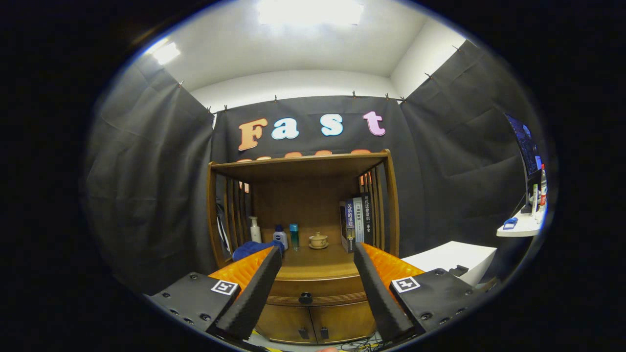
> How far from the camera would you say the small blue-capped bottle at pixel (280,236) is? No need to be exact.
Roughly 686 mm.
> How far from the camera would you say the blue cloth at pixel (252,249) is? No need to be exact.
Roughly 512 mm.
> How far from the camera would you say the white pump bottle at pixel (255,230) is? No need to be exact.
Roughly 681 mm.
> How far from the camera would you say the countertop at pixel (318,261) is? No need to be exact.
Roughly 527 mm.
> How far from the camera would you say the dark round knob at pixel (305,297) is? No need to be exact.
Roughly 342 mm.
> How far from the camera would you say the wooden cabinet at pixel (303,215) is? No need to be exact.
Roughly 787 mm.
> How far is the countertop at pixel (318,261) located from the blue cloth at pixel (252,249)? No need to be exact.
Roughly 251 mm.
